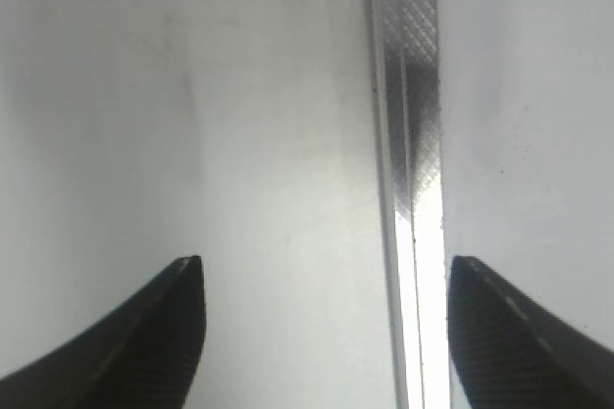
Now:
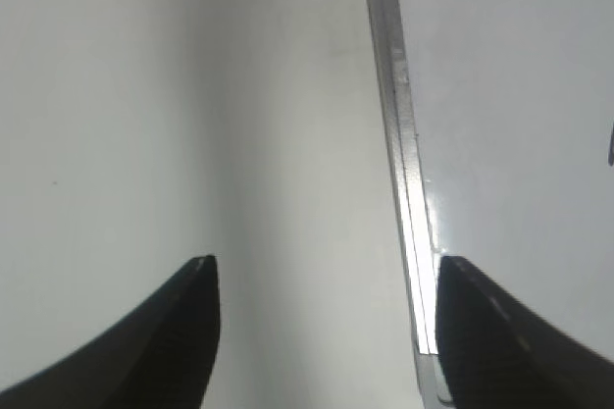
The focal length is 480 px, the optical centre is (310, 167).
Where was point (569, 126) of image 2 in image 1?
out of view
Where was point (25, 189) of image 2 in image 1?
out of view
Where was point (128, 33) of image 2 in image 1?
out of view
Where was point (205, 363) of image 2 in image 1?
on the gripper
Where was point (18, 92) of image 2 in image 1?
out of view
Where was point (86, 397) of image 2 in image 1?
on the gripper
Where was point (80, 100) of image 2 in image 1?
out of view
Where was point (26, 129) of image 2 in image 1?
out of view
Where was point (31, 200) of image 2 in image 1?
out of view
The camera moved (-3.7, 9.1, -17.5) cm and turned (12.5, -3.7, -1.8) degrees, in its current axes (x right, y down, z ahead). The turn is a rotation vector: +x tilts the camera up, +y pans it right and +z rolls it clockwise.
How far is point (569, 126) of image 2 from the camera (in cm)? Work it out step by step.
Match in image 1: out of view, so can't triangulate
Depth by eye ≈ 29.1 cm
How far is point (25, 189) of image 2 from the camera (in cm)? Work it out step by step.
Match in image 1: out of view, so can't triangulate
Depth by eye ≈ 34.7 cm
